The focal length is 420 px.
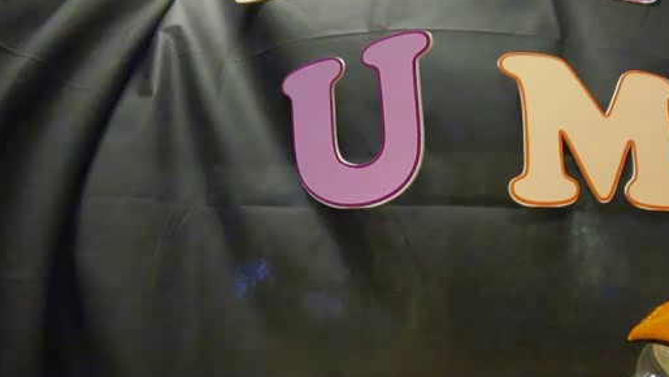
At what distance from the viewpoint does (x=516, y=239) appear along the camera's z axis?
574mm

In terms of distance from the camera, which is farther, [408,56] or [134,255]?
[134,255]

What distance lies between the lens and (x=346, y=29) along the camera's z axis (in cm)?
74.1

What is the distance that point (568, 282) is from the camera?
0.54 metres

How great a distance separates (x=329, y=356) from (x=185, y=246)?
1.050 feet

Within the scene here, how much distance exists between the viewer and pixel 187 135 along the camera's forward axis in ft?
2.40

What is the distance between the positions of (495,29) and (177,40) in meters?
0.60

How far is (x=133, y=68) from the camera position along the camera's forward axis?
718 mm

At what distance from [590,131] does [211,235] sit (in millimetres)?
641

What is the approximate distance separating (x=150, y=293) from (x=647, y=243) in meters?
0.81

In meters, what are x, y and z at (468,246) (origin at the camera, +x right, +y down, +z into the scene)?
(0.196, 0.094, 0.593)

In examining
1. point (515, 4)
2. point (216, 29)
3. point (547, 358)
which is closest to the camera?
point (547, 358)

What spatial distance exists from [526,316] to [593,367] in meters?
0.15

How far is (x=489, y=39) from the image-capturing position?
668mm

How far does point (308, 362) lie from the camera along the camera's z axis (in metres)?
0.63

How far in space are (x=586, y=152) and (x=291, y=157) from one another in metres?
0.47

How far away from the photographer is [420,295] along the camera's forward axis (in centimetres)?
60.0

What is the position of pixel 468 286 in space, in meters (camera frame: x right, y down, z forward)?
(0.197, 0.162, 0.583)

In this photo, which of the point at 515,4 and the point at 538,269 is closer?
the point at 538,269

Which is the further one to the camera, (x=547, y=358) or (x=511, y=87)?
(x=511, y=87)

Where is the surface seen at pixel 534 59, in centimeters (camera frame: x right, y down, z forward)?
(30.2, -26.5, 61.6)

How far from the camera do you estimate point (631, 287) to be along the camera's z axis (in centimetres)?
50.8

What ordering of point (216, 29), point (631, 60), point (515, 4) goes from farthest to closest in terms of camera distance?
point (216, 29)
point (515, 4)
point (631, 60)
